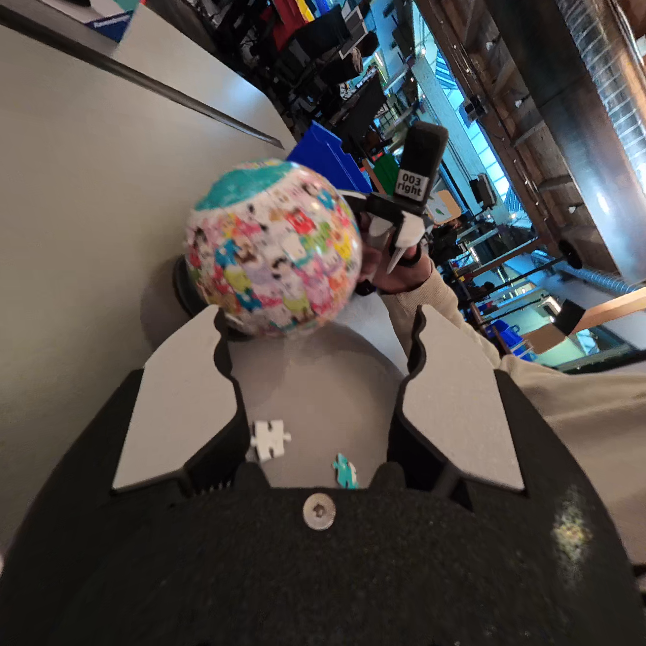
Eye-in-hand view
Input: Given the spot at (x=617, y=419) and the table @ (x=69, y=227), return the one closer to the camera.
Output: The table @ (x=69, y=227)
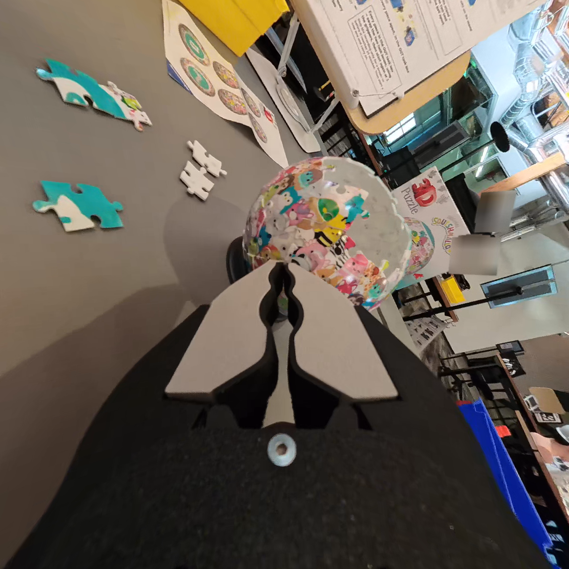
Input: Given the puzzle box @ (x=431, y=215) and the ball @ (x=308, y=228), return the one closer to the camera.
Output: The ball
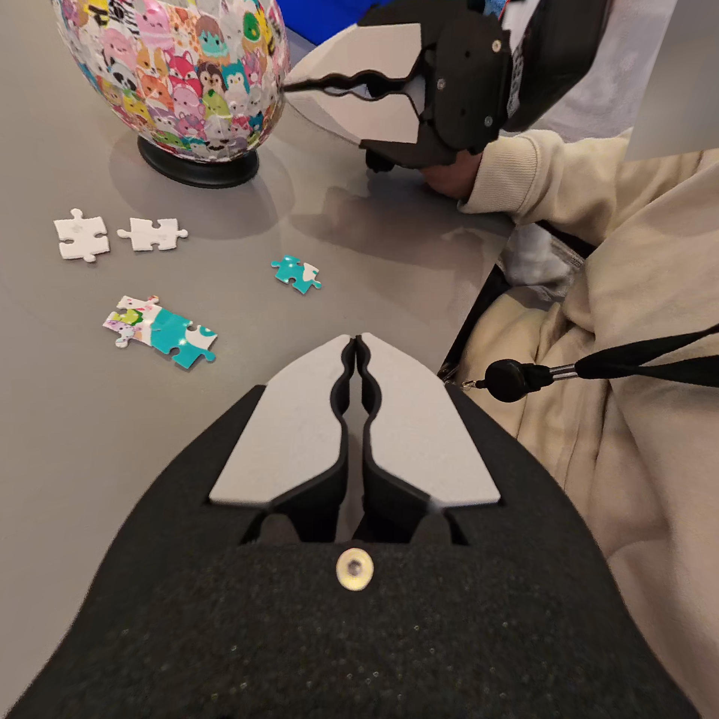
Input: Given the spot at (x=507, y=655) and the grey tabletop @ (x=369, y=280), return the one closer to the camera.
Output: The spot at (x=507, y=655)
